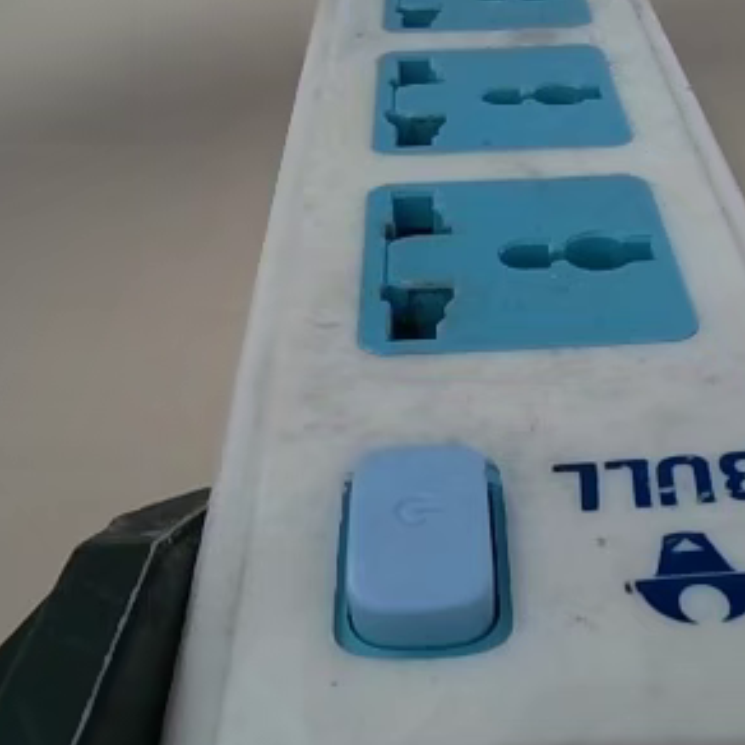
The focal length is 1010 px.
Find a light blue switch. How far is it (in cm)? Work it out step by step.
Location: (417, 552)
Edges: (340, 549), (503, 549)
Apparent span = 503 - 340 = 163 px
Physical span ≈ 1.2 cm
Distance = focal length · physical span / apparent span = 1010 · 1.2 / 163 = 7.4 cm
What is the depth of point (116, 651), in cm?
6.4
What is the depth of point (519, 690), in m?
0.07
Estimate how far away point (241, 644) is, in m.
0.07
